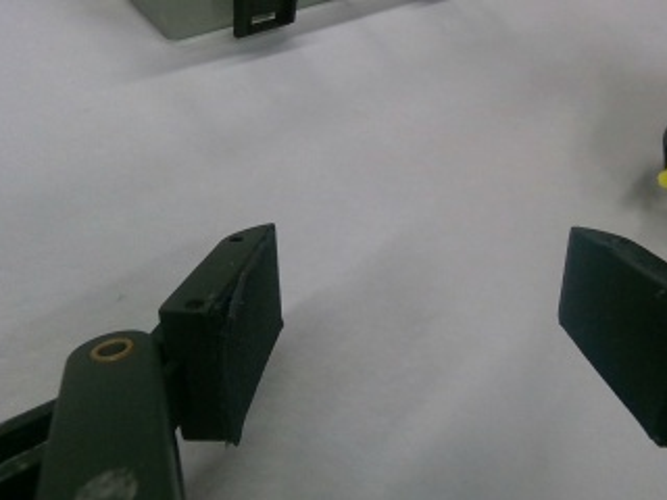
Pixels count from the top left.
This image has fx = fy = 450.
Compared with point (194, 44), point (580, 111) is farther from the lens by 49 millimeters.
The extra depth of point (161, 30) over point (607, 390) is 30 millimeters.
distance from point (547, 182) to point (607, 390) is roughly 89 millimeters
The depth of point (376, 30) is 212 millimeters.
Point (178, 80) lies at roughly 164 millimeters from the camera.
